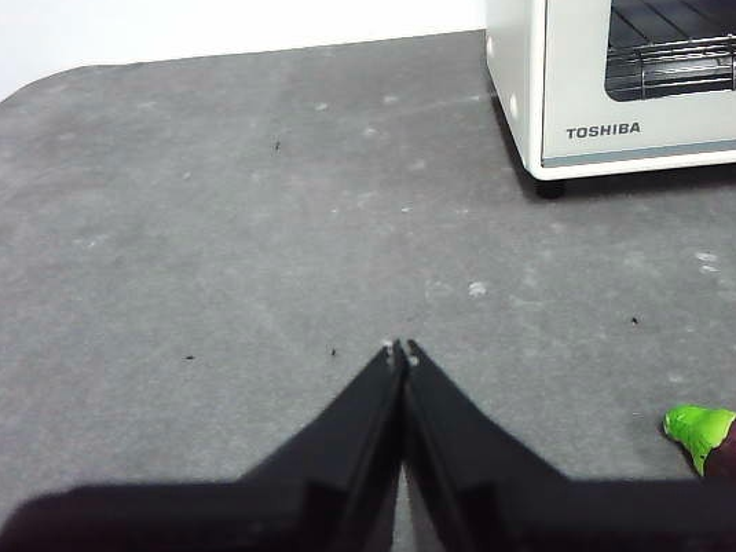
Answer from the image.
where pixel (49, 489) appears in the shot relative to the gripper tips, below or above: Below
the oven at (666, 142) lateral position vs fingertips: Right 15 centimetres
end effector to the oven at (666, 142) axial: 25 centimetres
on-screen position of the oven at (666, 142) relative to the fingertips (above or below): Above
